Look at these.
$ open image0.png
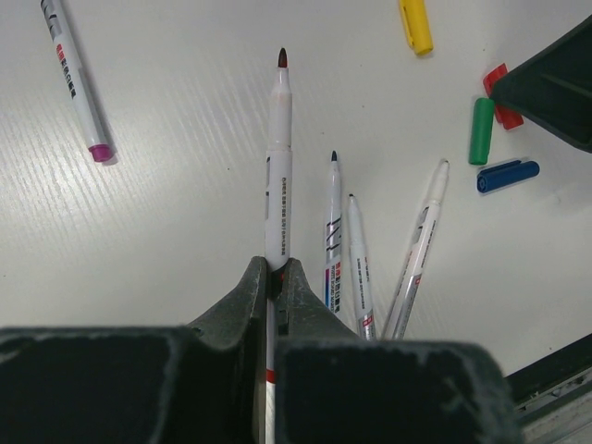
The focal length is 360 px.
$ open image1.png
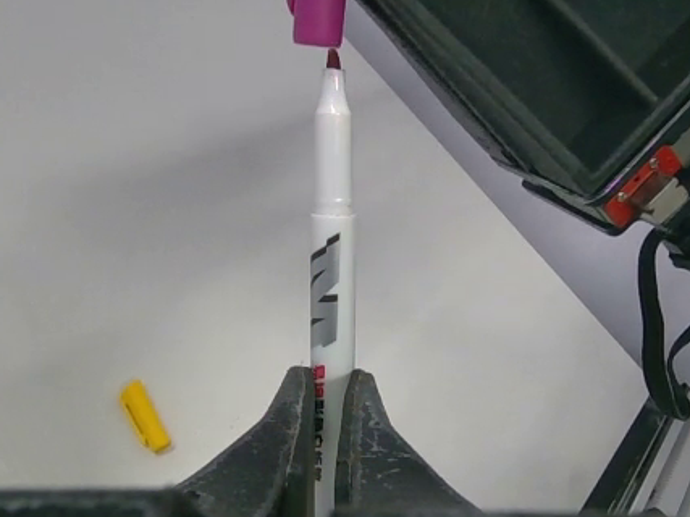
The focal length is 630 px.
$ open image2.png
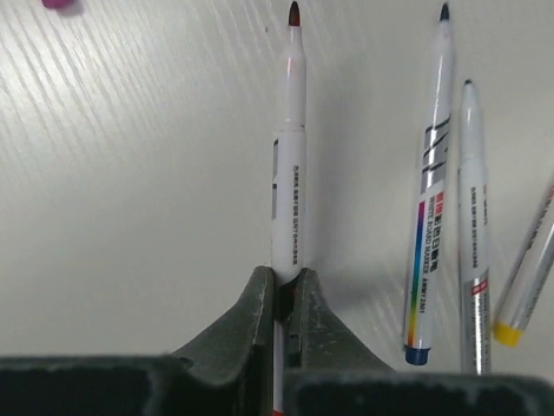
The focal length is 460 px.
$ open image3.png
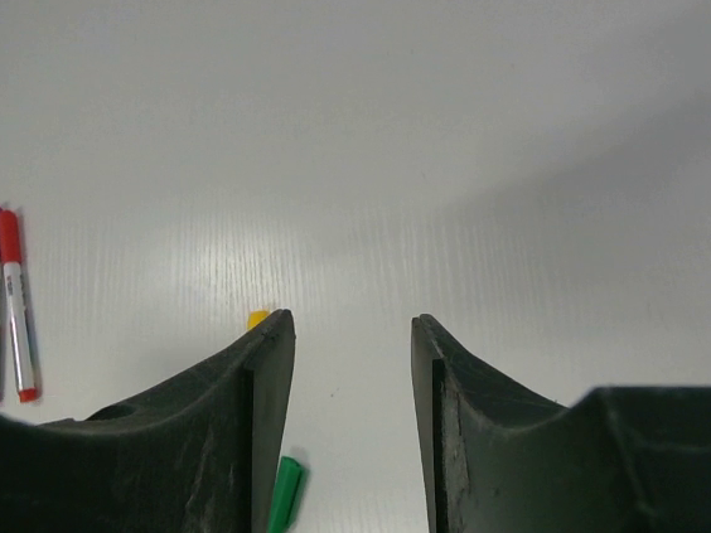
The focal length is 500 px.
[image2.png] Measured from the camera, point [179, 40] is 0.166 meters away.
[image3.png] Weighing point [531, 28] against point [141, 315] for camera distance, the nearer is point [531, 28].
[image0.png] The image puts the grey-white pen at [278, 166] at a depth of 0.136 meters.
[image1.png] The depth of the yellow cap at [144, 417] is 0.342 meters.
